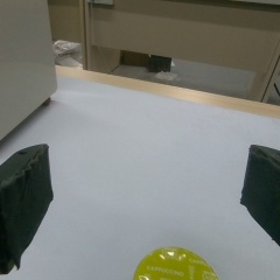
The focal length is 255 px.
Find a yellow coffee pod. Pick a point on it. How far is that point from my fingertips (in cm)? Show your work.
Where the fingertips would meet: at (143, 154), depth ≈ 11.2 cm
Yellow coffee pod: at (176, 265), depth ≈ 15.7 cm
Forward = object depth − fingertip depth = 15.7 − 11.2 = 4.5 cm
Right of the fingertips ≈ 2.4 cm
Down from the fingertips ≈ 7.1 cm
Straight-line distance = √(forward² + right² + down²) = √(4.5² + 2.4² + 7.1²) = 8.7 cm
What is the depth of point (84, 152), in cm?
30.0
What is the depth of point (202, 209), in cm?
24.0
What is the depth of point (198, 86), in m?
2.08
